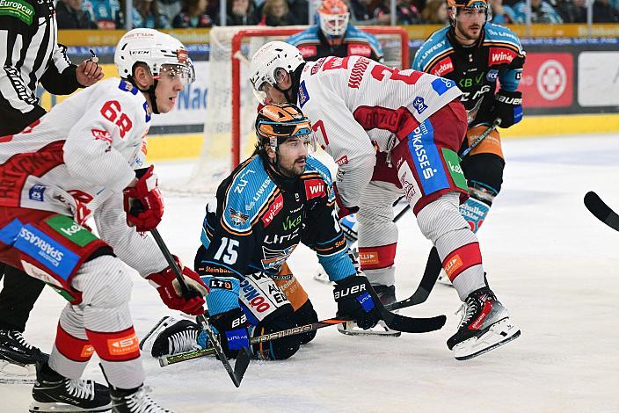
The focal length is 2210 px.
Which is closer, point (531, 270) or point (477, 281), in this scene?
point (477, 281)

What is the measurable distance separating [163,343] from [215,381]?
2.16 ft

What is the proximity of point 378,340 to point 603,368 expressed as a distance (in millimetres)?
1103

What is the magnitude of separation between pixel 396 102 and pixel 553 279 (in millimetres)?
2076

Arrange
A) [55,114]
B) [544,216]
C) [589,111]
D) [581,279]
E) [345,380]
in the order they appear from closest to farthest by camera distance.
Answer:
[55,114] < [345,380] < [581,279] < [544,216] < [589,111]

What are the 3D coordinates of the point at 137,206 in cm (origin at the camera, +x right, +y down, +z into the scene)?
(-42, 0, 545)

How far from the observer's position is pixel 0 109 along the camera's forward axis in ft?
22.5

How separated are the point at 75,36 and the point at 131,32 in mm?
10700

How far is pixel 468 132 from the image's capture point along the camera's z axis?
936cm

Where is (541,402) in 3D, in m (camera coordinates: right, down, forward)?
(0.61, 0.52, 5.82)

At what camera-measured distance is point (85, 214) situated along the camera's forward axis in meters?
5.49

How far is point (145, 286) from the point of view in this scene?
360 inches

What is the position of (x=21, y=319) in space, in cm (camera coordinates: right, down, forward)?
(-87, 34, 667)

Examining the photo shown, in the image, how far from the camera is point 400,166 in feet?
24.1

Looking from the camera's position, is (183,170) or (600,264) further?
(183,170)

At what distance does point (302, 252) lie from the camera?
10.7 metres

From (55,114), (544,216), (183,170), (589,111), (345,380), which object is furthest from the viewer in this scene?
(589,111)

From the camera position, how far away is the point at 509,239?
439 inches

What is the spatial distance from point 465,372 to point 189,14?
39.0ft

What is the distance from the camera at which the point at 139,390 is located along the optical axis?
5184 mm

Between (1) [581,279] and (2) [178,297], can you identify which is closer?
(2) [178,297]

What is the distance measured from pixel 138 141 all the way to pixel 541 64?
51.4ft

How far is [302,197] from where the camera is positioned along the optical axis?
22.7 ft
